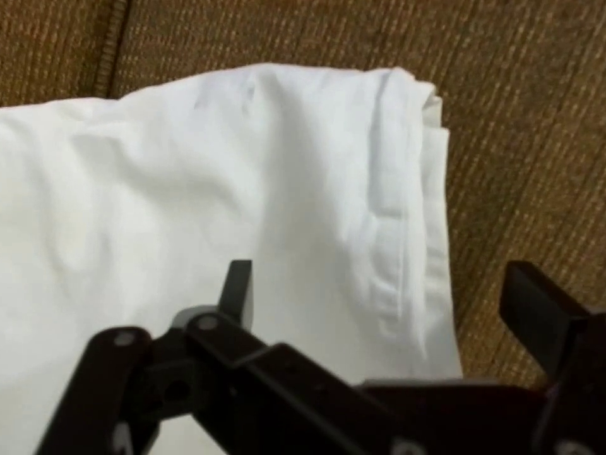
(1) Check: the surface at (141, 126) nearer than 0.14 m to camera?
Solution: no
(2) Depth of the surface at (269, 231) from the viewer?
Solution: 0.190 m
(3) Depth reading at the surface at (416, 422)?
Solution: 0.078 m
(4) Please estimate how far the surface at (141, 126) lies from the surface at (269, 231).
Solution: 0.074 m
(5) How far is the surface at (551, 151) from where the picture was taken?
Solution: 0.179 m
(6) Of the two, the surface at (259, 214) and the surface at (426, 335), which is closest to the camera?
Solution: the surface at (426, 335)
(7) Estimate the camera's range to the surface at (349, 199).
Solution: 0.170 m
